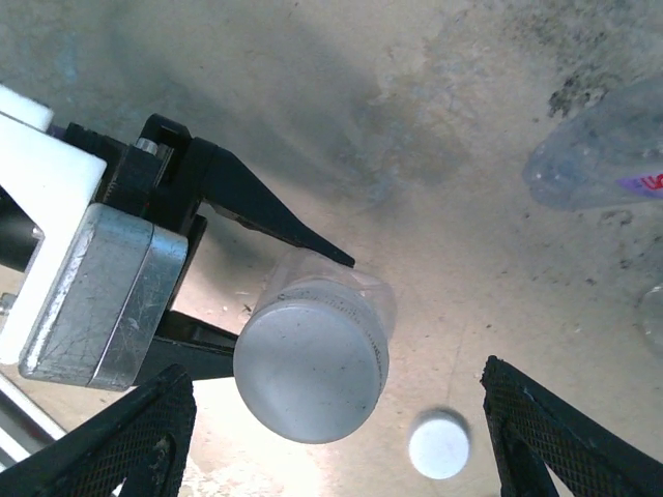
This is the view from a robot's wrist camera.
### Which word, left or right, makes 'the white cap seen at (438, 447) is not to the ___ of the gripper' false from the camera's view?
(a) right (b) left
a

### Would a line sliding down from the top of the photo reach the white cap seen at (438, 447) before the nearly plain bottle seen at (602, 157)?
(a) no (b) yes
a

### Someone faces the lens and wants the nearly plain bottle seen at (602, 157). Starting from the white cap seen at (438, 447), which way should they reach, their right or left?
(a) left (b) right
a

